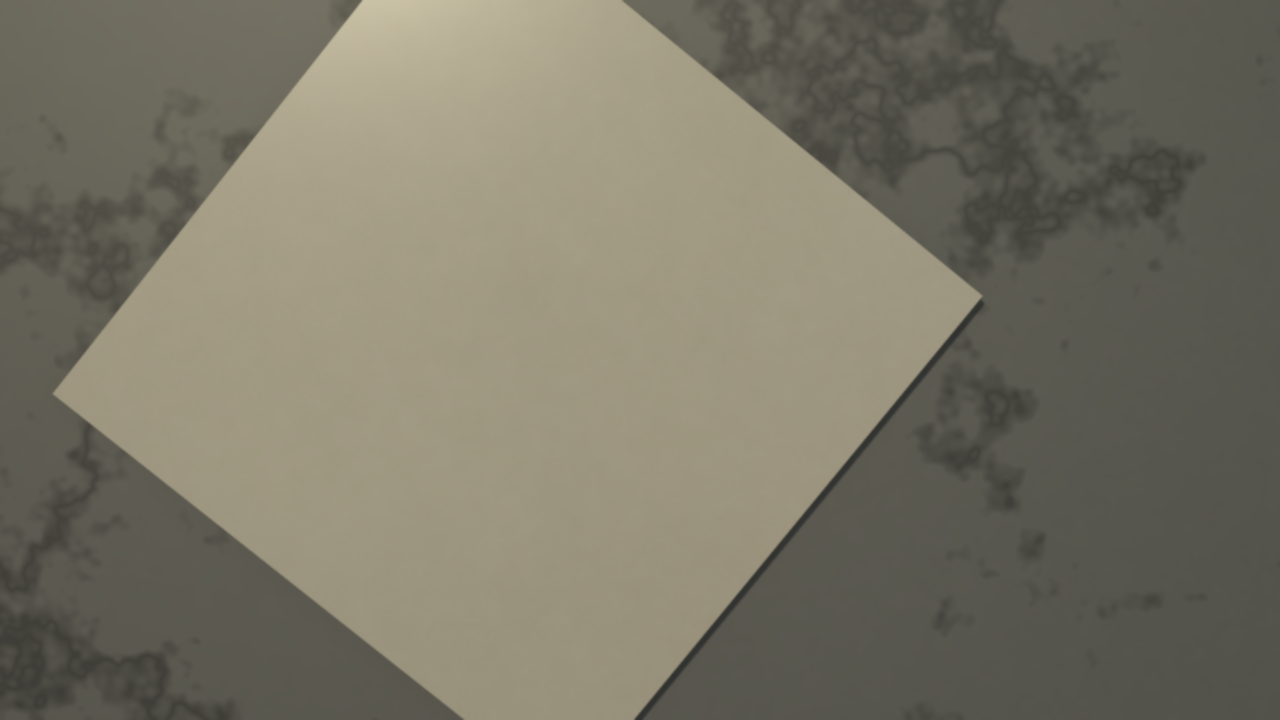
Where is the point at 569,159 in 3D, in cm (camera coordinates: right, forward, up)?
(-1.2, 27.0, 3.3)

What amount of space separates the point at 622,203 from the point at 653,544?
2.23 inches

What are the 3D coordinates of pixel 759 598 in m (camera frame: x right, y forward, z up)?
(0.020, 0.279, -0.040)

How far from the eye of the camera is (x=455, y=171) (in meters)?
0.270

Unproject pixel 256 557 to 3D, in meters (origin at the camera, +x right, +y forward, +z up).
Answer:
(-0.065, 0.278, -0.033)

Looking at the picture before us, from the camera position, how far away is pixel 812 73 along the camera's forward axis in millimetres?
273

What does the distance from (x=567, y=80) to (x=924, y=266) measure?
66 mm

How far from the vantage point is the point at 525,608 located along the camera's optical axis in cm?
27.5

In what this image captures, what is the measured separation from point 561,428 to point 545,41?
0.063 m

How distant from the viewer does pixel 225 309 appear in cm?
27.2

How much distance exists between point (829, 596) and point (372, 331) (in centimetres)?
8.8

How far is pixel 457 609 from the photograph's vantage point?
0.275m

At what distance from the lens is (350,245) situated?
271 mm

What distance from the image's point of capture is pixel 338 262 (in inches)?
10.68

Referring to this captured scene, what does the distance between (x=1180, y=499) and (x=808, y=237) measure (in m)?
0.077

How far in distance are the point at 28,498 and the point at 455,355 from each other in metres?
0.076

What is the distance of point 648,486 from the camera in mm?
274

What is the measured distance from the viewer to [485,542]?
0.900ft
